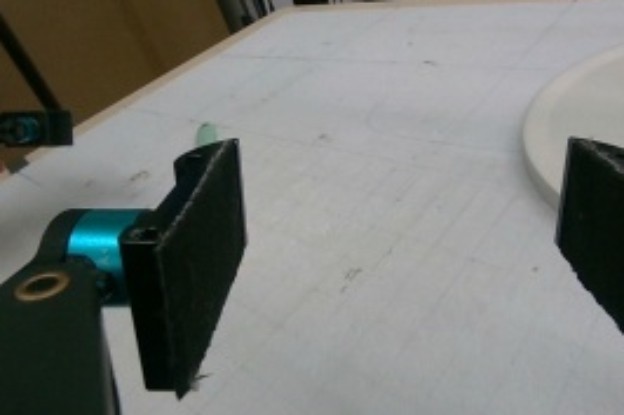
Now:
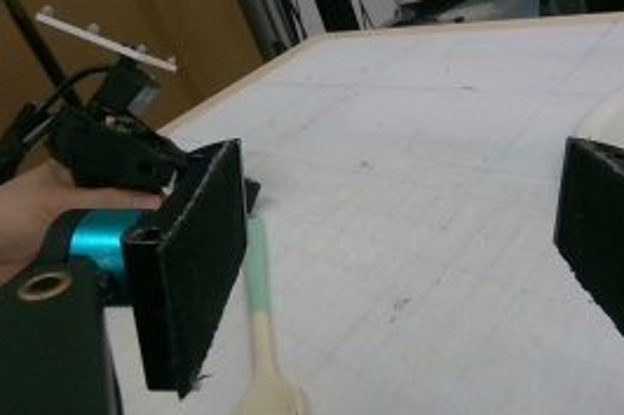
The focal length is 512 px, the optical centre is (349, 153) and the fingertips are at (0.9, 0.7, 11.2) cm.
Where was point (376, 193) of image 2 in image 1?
[333, 165]
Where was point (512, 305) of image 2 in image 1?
[460, 274]
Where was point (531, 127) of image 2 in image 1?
[488, 101]
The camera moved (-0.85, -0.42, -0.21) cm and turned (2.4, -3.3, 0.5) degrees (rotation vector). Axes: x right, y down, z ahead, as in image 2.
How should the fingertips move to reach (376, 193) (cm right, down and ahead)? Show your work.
Same point in image 1: (333, 165)
Lens distortion: small
Corrected for the turn = (333, 165) rotated by (-2.4, 3.3, -0.5) degrees = (363, 187)
Shift in x = 363 - 376 = -13 px
Pixels from centre = 363 - 349 = 14 px
Depth = (focal length * move right - pixels from centre * move ahead) / shift = (512 * (-0.85) - 14 * (-0.21)) / (-13) = (-435.2 - (-2.94)) / (-13) = -432.26 / (-13) = 33.3 cm
Right of the camera = (x - centre x) * depth / focal length = (376 - 349) * 33.3 / 512 = 1.8 cm
Down from the camera = (y - centre y) * depth / focal length = (193 - 153) * 33.3 / 512 = 2.6 cm
From the fingertips = (right, down, depth) - fingertips = (1.8, 2.6, 33.3) - (0.9, 0.7, 11.2) = (0.9, 1.9, 22.1) cm
Between the fingers? no
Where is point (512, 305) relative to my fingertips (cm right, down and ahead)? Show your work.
Same point in image 1: (460, 274)
Lens distortion: small
Corrected for the turn = (460, 274) rotated by (-2.4, 3.3, -0.5) degrees = (494, 298)
Shift in x = 494 - 512 = -18 px
Pixels from centre = 494 - 349 = 145 px
Depth = (focal length * move right - pixels from centre * move ahead) / shift = (512 * (-0.85) - 145 * (-0.21)) / (-18) = (-435.2 - (-30.45)) / (-18) = -404.75 / (-18) = 22.5 cm
Right of the camera = (x - centre x) * depth / focal length = (512 - 349) * 22.5 / 512 = 7.2 cm
Down from the camera = (y - centre y) * depth / focal length = (305 - 153) * 22.5 / 512 = 6.7 cm
From the fingertips = (right, down, depth) - fingertips = (7.2, 6.7, 22.5) - (0.9, 0.7, 11.2) = (6.3, 6.0, 11.3) cm
Between the fingers? no
